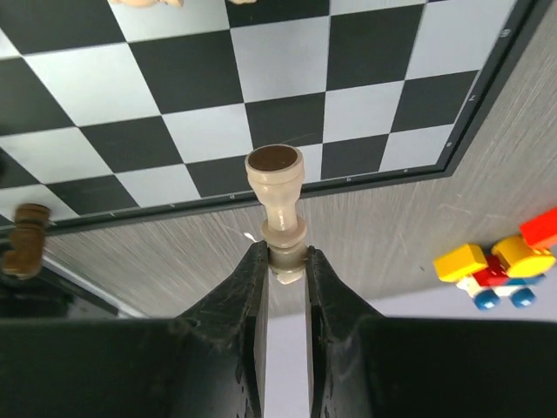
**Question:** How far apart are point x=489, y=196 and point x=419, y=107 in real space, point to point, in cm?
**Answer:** roughly 18.7 centimeters

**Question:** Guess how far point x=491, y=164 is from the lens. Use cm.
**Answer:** roughly 27.6 centimeters

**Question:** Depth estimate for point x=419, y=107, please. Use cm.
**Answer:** roughly 18.0 centimeters

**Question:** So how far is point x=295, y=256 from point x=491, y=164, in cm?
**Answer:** roughly 21.7 centimeters

